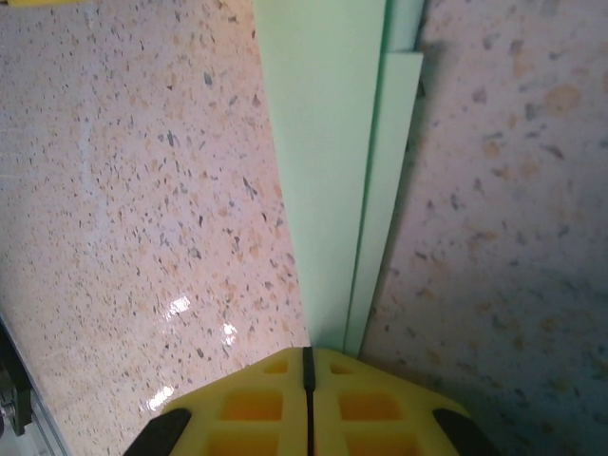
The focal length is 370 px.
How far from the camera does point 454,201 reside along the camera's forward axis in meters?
0.068

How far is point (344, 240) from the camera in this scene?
3.22 inches

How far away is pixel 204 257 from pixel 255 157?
0.041m

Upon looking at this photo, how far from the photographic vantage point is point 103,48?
5.63 inches

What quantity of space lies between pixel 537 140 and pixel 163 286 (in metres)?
0.127

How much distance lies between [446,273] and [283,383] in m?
0.038

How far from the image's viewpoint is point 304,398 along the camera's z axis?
0.218 feet

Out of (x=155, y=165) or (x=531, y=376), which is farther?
(x=155, y=165)

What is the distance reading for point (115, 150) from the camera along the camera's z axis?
0.489 ft

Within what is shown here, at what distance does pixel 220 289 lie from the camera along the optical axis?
0.117m

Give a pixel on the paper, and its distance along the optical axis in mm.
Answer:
[328, 161], 82 mm

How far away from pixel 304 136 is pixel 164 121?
0.061 metres

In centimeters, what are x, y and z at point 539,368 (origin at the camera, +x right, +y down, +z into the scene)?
(4.0, 2.3, 6.3)

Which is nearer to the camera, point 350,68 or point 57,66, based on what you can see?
point 350,68

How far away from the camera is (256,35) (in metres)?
0.092

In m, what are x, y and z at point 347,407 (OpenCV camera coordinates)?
(0.008, 0.033, 0.070)

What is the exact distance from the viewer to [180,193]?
12.4cm

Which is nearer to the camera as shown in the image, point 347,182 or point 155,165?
point 347,182
